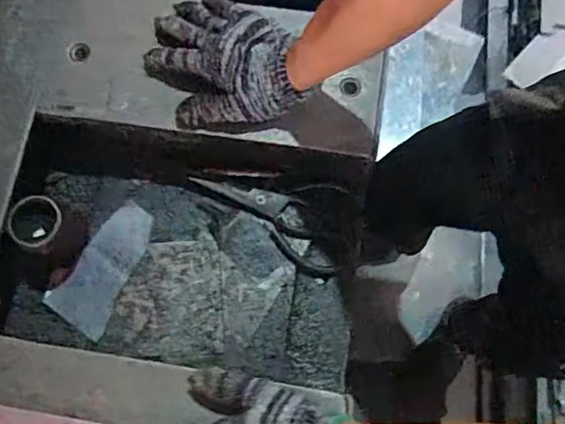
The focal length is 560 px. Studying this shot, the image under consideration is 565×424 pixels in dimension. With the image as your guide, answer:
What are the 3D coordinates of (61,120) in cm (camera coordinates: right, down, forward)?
(-24.2, -10.0, 59.9)

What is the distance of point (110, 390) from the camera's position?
0.515 metres

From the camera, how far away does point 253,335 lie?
1.989 feet

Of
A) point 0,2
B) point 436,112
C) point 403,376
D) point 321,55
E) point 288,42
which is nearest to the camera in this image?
point 321,55

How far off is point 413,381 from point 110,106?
992 millimetres

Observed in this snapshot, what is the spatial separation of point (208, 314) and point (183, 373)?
98 mm

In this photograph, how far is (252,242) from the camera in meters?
0.636

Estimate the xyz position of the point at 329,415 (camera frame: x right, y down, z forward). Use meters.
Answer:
(0.039, 0.172, 0.472)

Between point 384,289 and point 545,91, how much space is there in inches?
33.67

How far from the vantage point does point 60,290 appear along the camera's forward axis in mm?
618

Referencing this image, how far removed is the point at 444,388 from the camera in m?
1.282

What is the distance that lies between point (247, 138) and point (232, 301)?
18.1 centimetres

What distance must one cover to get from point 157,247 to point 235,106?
0.188m

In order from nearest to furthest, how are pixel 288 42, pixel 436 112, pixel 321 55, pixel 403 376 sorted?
pixel 321 55 < pixel 288 42 < pixel 403 376 < pixel 436 112

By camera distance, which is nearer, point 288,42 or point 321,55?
point 321,55

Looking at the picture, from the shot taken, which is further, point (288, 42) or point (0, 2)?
point (0, 2)

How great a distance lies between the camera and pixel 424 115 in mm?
1513

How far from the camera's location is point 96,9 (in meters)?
0.624

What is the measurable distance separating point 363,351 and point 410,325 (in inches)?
5.08

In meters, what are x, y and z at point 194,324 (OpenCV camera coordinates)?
(-0.097, 0.124, 0.608)

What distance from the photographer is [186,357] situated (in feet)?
1.957

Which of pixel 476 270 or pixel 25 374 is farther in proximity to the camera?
pixel 476 270

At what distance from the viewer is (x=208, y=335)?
0.604 meters
